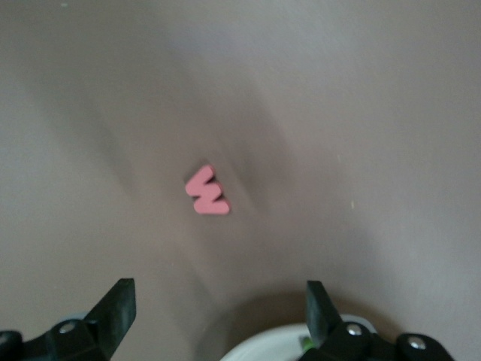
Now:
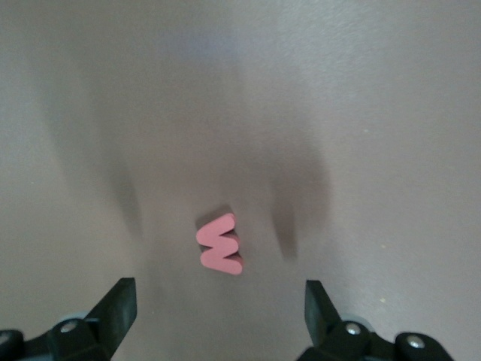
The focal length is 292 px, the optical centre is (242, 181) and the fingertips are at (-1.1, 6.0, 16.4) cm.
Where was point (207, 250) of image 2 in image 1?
[197, 199]
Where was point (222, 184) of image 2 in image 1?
[197, 142]
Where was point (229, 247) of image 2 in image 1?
[214, 192]
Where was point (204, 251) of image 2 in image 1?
[195, 201]
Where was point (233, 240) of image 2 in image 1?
[216, 186]
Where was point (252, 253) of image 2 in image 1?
[234, 194]
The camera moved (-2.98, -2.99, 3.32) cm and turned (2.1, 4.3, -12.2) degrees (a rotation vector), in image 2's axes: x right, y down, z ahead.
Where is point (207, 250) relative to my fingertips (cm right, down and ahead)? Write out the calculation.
Match in image 1: (197, 199)
Lens distortion: small
With the camera's turn undone = (197, 199) rotated by (-2.1, -4.3, 12.2) degrees = (170, 198)
Disparity in y = 198 - 250 = -52 px
Pixels from centre = 198 - 181 = 17 px
Depth = (focal length · move down - pixels from centre · move ahead) / disparity = (292 · (-2.99) - 17 · 3.32) / (-52) = (-873.08 - 56.44) / (-52) = -929.52 / (-52) = 17.9 cm
Right of the camera = (x - centre x) · depth / focal length = (207 - 242) · 17.9 / 292 = -2.1 cm
Down from the camera = (y - centre y) · depth / focal length = (250 - 181) · 17.9 / 292 = 4.2 cm
From the fingertips = (right, down, depth) - fingertips = (-2.1, 4.2, 17.9) - (-1.1, 6.0, 16.4) = (-1.0, -1.8, 1.5) cm
Would closing now pinch that exact spot? no
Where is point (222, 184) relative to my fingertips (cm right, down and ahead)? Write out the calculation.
Match in image 1: (197, 142)
Lens distortion: small
With the camera's turn undone = (197, 142) rotated by (-2.1, -4.3, 12.2) degrees = (183, 141)
Disparity in y = 141 - 184 = -43 px
Pixels from centre = 141 - 181 = -40 px
Depth = (focal length · move down - pixels from centre · move ahead) / disparity = (292 · (-2.99) - (-40) · 3.32) / (-43) = (-873.08 - (-132.8)) / (-43) = -740.28 / (-43) = 17.2 cm
Right of the camera = (x - centre x) · depth / focal length = (222 - 242) · 17.2 / 292 = -1.2 cm
Down from the camera = (y - centre y) · depth / focal length = (184 - 181) · 17.2 / 292 = 0.2 cm
From the fingertips = (right, down, depth) - fingertips = (-1.2, 0.2, 17.2) - (-1.1, 6.0, 16.4) = (-0.1, -5.8, 0.8) cm
Would closing now pinch that exact spot? no
